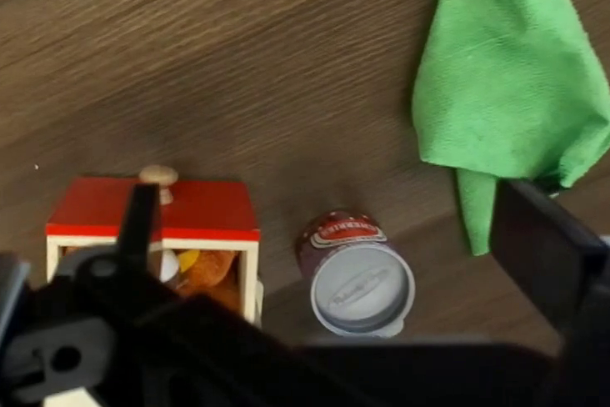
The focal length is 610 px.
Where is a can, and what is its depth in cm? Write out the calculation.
Location: (361, 276)
Edges: (310, 289), (403, 260)
Size in pixels = √((403 − 310)² + (289 − 260)²) = 97 px
Physical size ≈ 6.1 cm
Depth = focal length × physical size / size in pixels = 610 × 6.1 / 97 = 38.4 cm
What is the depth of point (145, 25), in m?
0.38
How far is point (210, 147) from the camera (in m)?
0.41
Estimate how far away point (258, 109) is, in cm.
40.0
